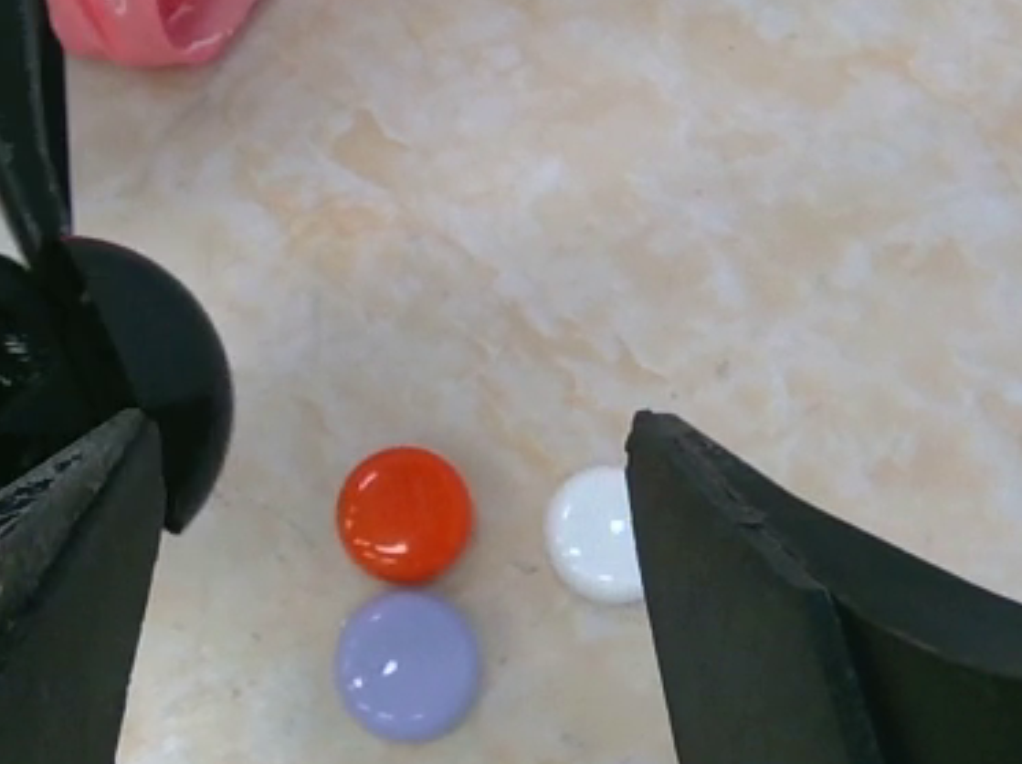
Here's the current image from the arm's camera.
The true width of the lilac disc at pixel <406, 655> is 5cm.
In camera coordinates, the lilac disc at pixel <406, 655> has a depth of 36cm.
